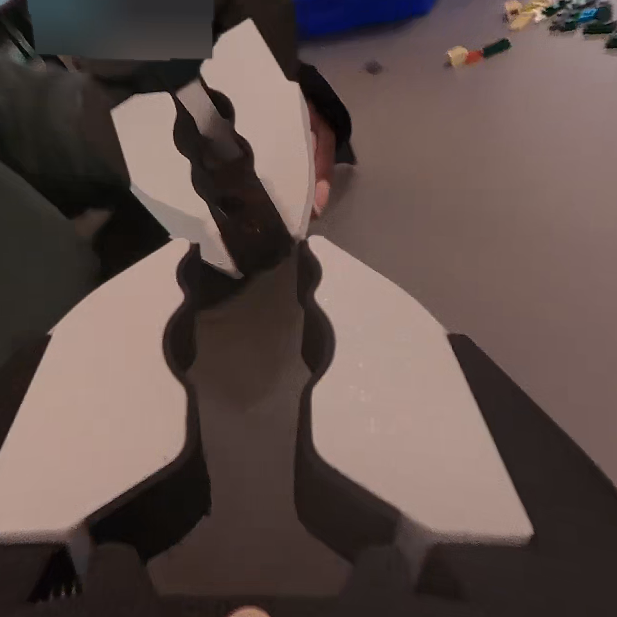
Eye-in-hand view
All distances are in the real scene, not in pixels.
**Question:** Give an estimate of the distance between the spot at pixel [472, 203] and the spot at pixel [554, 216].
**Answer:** 41 mm.

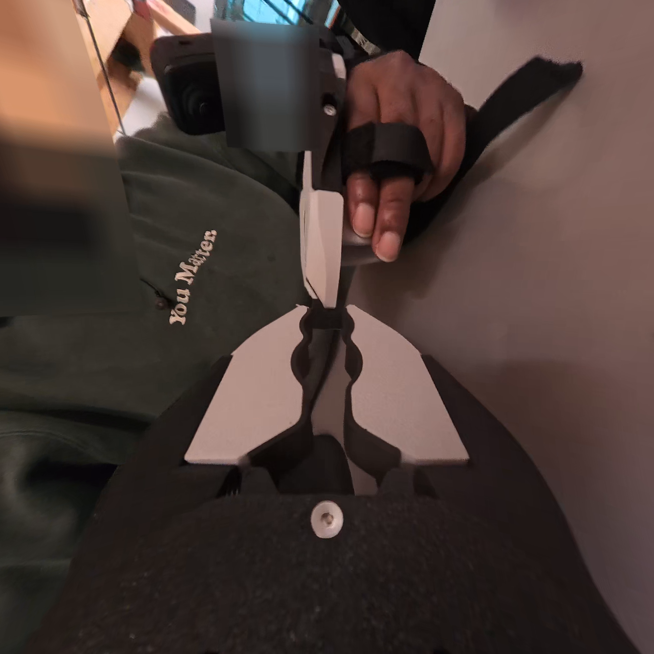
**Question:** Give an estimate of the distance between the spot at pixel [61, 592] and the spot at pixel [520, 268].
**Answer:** 196 mm.

